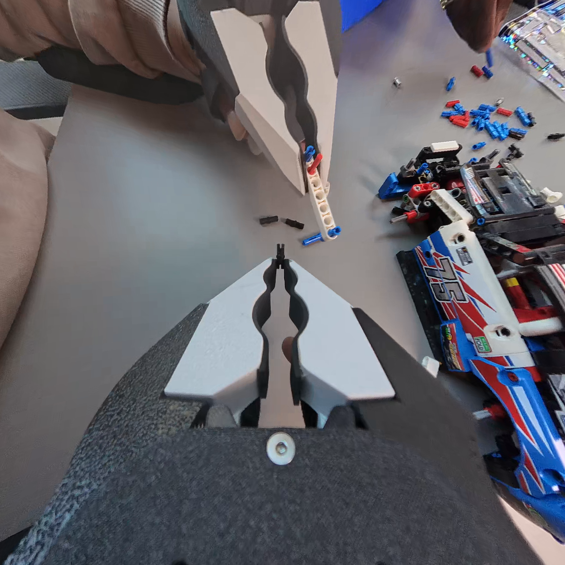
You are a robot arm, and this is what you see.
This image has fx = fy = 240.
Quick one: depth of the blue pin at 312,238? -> Roughly 20.0 centimeters.
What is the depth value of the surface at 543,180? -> It's about 24.2 centimeters away.
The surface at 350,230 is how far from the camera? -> It's roughly 21.0 centimeters from the lens.
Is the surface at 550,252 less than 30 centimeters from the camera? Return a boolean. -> True
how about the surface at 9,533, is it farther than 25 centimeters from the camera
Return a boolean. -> False
